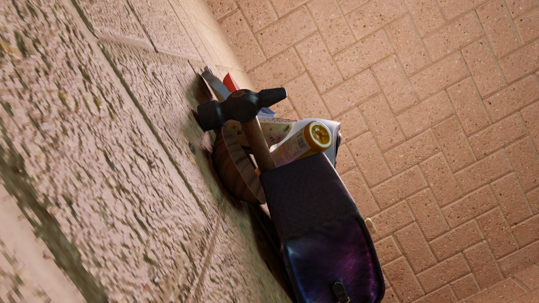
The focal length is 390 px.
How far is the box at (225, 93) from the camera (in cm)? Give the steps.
Edge pixels: (203, 68), (273, 116)
True size ≈ 15.9 cm
Size in the image = sqrt((273 - 203)^2 + (116 - 68)^2) = 85 px
Distance = focal length * true size / size in the image = 390 * 15.9 / 85 = 73.0 cm
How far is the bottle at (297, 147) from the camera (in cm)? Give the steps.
Edge pixels: (275, 166), (328, 128)
True size ≈ 11.8 cm
Size in the image = sqrt((328 - 275)^2 + (166 - 128)^2) = 65 px
Distance = focal length * true size / size in the image = 390 * 11.8 / 65 = 70.8 cm
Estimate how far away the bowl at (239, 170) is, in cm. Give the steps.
Edge pixels: (219, 129), (264, 204)
True size ≈ 11.9 cm
Size in the image = sqrt((264 - 219)^2 + (204 - 129)^2) = 87 px
Distance = focal length * true size / size in the image = 390 * 11.9 / 87 = 53.3 cm
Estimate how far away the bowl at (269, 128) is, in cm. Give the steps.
Edge pixels: (227, 129), (295, 121)
True size ≈ 12.1 cm
Size in the image = sqrt((295 - 227)^2 + (129 - 121)^2) = 68 px
Distance = focal length * true size / size in the image = 390 * 12.1 / 68 = 69.4 cm
